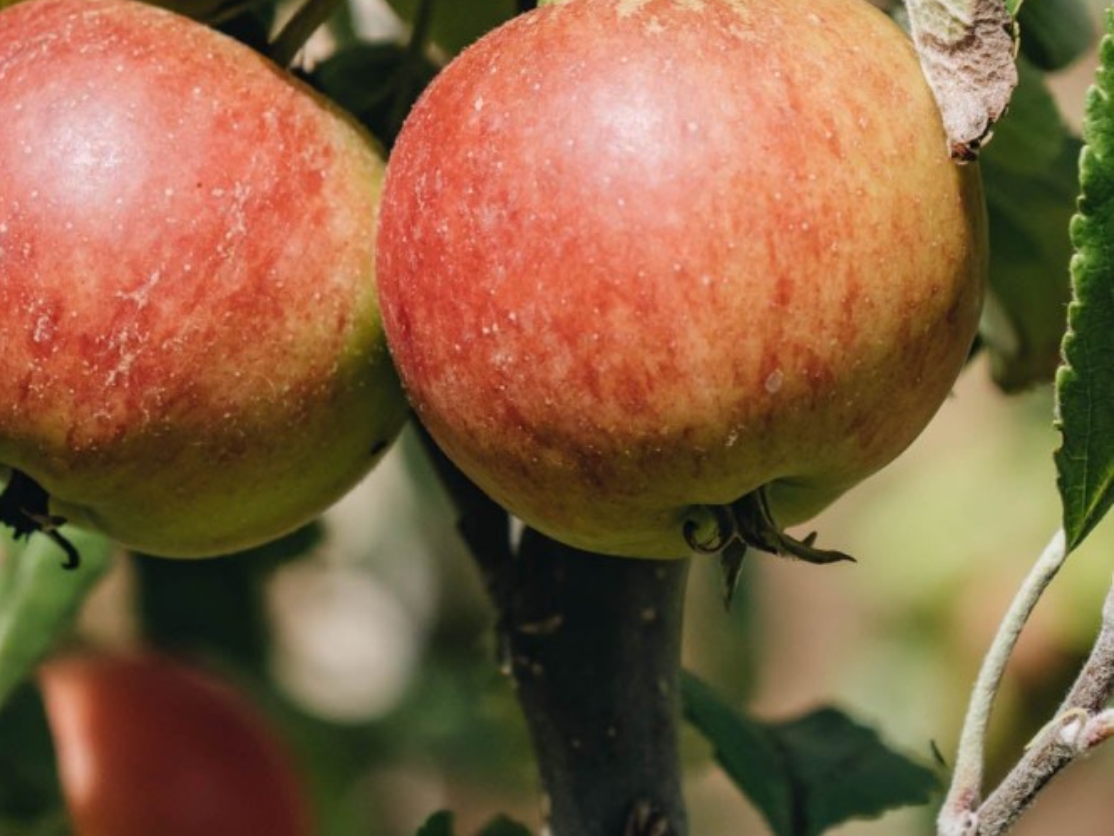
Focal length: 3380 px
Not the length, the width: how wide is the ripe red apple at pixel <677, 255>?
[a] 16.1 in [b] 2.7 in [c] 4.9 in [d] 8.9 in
b
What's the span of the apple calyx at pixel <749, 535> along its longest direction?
0.8 in.
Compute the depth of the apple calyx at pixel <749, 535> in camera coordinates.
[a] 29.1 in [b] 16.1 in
b
